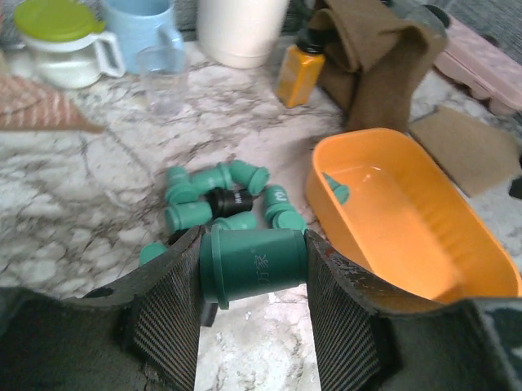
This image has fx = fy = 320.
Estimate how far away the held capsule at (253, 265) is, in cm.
13.4
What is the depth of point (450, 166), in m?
0.489
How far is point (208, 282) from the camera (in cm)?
12.5
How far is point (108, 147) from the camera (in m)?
0.385
